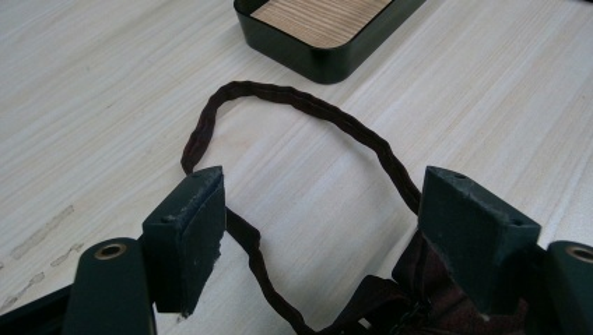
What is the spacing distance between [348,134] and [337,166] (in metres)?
0.024

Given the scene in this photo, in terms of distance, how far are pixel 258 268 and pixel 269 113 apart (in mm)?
99

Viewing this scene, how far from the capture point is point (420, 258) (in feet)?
0.399

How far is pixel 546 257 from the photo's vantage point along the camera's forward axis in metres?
0.065

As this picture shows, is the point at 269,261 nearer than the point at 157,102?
Yes

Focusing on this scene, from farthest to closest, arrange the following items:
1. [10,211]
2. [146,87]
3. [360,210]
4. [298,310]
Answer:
[146,87]
[10,211]
[360,210]
[298,310]

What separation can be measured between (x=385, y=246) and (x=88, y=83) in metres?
0.245

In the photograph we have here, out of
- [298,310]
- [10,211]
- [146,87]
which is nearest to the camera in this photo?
[298,310]

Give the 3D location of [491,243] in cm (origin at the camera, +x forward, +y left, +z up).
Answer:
(7.0, -4.5, -1.8)

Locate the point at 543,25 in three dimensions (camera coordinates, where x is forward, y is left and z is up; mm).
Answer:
(216, -177, 102)

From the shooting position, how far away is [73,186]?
0.189m

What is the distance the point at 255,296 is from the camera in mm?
147

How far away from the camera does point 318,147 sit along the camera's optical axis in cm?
18.5

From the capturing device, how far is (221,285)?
15.1 centimetres

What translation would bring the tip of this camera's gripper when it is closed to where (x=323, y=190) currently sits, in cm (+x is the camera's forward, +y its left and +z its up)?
(5.7, -0.6, -0.5)

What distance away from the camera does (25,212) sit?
7.19 inches

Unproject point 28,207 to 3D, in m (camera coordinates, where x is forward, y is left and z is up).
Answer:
(0.184, 0.164, -0.024)

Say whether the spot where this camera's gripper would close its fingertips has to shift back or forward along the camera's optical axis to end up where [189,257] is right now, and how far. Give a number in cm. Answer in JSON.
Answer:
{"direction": "back", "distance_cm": 4.3}

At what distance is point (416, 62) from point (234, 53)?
0.134 m

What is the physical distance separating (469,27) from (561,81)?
0.071 m

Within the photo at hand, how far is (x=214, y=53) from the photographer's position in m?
0.235

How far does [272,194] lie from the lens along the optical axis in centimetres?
17.2

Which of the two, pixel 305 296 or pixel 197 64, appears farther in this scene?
pixel 197 64

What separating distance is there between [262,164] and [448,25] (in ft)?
0.574

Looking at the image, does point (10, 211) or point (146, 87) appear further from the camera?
point (146, 87)

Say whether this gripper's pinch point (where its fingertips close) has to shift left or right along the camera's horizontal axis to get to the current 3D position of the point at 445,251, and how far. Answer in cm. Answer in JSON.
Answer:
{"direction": "right", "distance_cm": 3.3}

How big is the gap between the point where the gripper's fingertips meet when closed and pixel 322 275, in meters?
0.058
